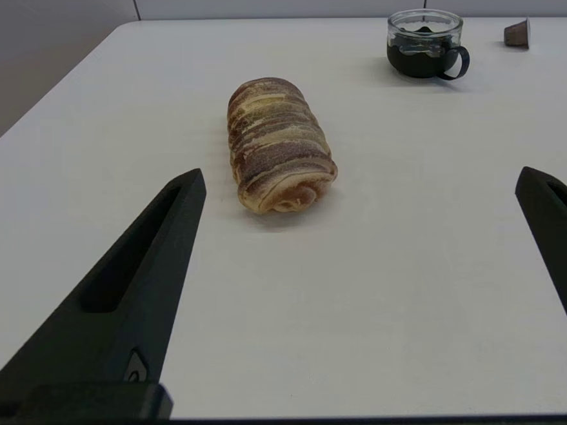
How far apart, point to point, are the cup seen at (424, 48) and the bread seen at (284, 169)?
~230 millimeters
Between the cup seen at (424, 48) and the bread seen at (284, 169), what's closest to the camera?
The bread
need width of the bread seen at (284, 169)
~67 millimeters
